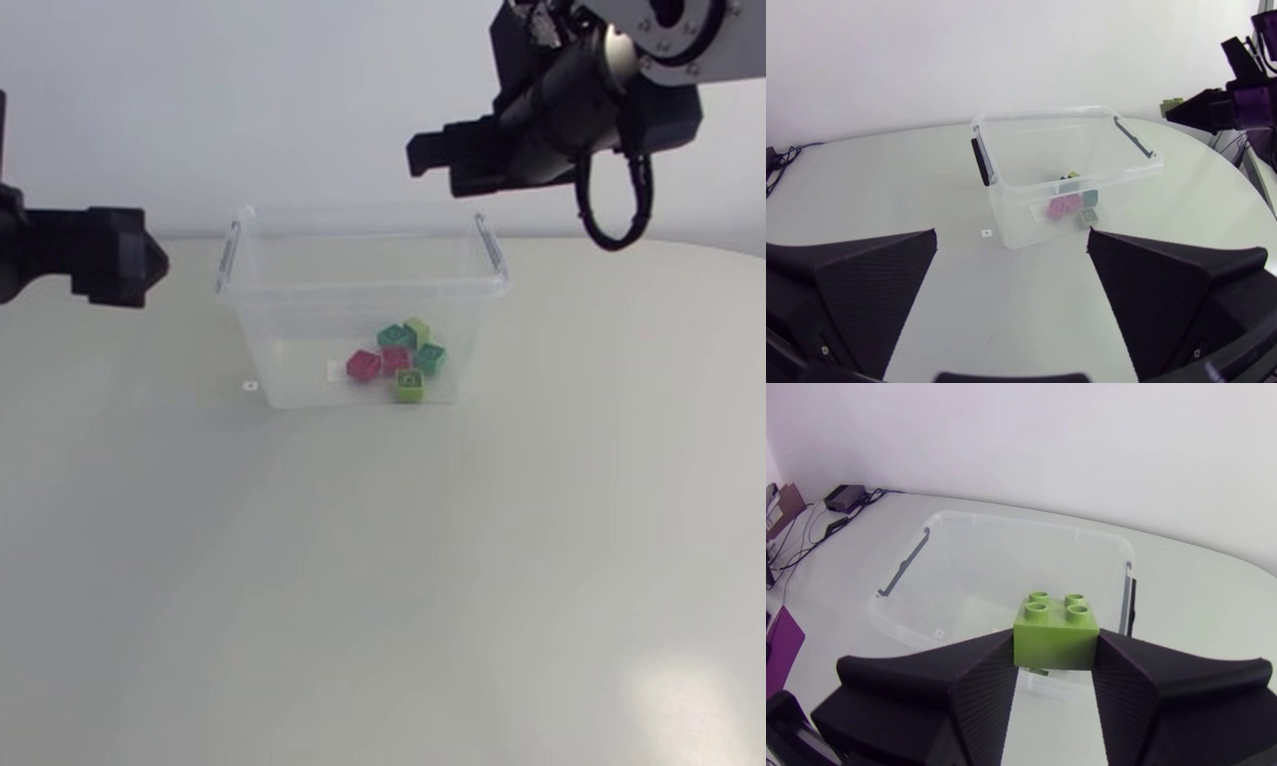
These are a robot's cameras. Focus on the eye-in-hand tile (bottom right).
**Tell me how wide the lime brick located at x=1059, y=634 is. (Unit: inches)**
1.3 inches.

